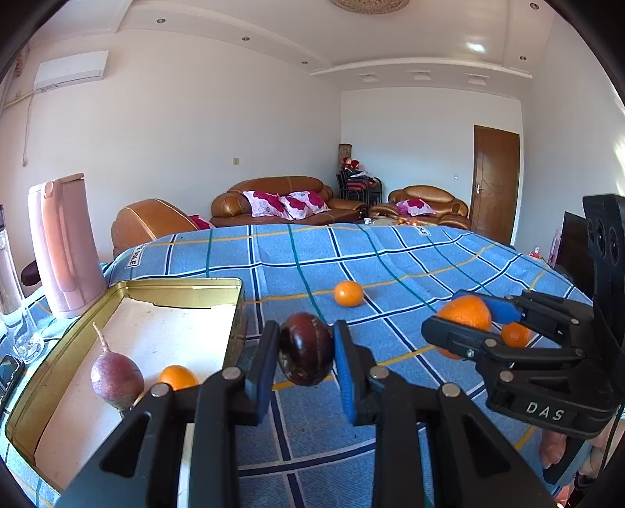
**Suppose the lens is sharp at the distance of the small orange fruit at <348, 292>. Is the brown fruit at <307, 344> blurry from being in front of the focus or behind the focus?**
in front of the focus

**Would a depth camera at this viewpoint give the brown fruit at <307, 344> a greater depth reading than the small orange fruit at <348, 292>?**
no

